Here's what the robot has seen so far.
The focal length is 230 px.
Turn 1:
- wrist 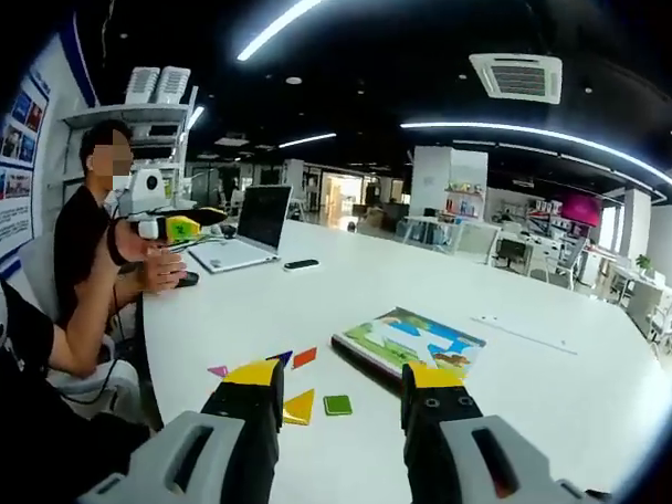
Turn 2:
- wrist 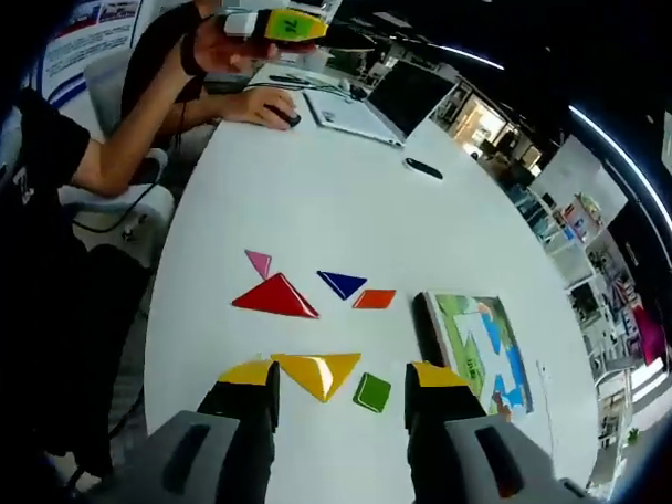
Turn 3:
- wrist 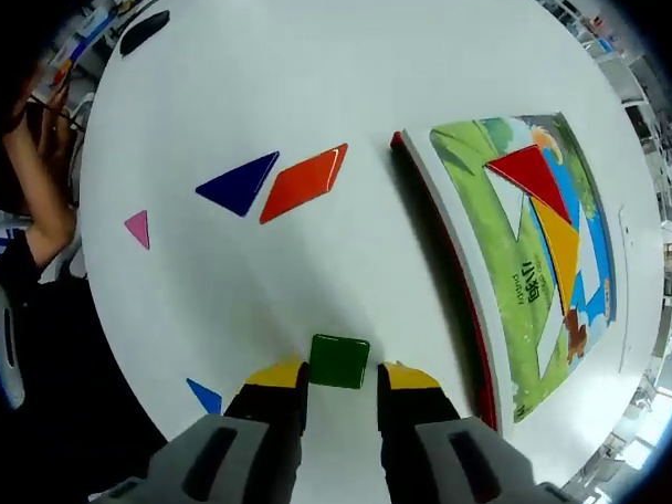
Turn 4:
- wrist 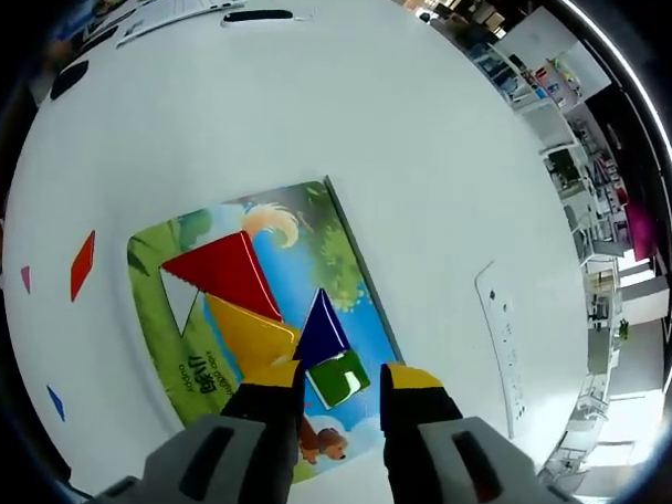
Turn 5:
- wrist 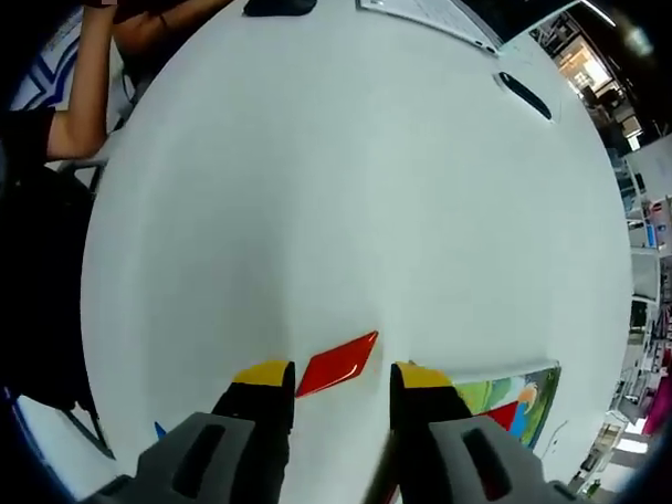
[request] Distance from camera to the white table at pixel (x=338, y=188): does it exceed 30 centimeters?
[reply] no
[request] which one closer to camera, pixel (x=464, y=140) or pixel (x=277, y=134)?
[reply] pixel (x=277, y=134)
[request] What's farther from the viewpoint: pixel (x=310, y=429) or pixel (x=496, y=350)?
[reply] pixel (x=496, y=350)
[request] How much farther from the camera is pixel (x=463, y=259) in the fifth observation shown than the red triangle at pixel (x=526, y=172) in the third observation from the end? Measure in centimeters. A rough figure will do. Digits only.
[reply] 5
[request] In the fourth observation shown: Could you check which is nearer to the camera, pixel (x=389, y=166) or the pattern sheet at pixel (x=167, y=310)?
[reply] pattern sheet at pixel (x=167, y=310)
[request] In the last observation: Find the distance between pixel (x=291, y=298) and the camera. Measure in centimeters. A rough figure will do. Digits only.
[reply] 13
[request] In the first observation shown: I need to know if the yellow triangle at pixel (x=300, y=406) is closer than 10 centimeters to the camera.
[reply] no
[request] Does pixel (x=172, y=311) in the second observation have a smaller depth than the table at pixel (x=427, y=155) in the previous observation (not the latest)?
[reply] yes
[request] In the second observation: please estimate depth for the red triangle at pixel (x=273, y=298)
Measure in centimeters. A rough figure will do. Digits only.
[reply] 21
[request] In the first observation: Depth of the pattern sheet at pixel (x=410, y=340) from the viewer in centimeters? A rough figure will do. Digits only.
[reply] 34
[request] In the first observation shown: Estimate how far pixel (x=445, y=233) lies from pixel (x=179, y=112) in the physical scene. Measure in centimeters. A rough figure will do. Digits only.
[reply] 514
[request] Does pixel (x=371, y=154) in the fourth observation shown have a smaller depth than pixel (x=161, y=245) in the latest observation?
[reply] no
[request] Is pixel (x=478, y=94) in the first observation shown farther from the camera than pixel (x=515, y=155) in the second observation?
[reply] no
